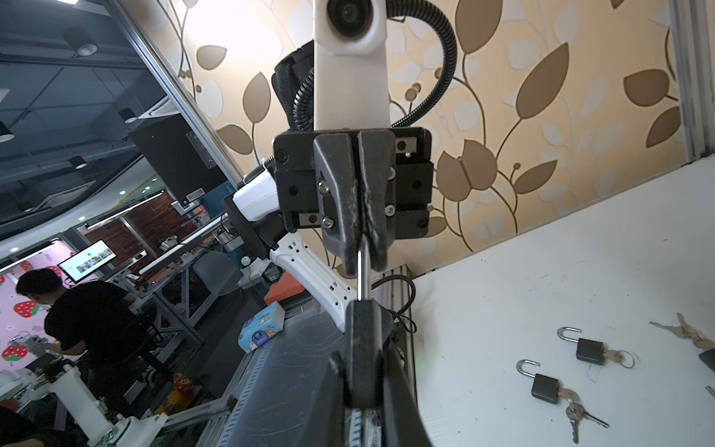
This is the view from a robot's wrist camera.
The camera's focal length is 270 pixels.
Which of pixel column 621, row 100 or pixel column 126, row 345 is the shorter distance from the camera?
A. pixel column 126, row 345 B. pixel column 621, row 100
B

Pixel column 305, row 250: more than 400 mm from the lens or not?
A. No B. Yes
B

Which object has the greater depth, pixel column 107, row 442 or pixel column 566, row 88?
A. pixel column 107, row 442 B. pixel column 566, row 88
A

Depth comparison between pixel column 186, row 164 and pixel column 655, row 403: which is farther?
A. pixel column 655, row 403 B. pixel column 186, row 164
B

